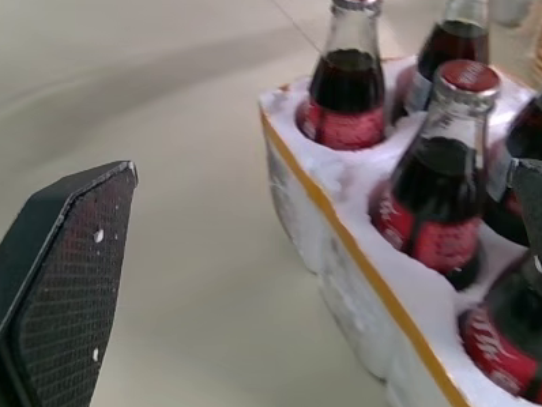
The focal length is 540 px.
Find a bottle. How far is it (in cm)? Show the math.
Position in the image: (426, 210)
Opposite edges: (422, 262), (443, 65)
Size in pixels = sqrt((443 - 422)^2 + (262 - 65)^2) = 198 px
True size ≈ 9.1 cm
Distance from the camera = focal length * true size / size in pixels = 540 * 9.1 / 198 = 24.8 cm
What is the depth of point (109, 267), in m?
0.087
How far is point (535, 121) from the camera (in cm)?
26.5
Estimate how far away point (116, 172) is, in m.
0.093
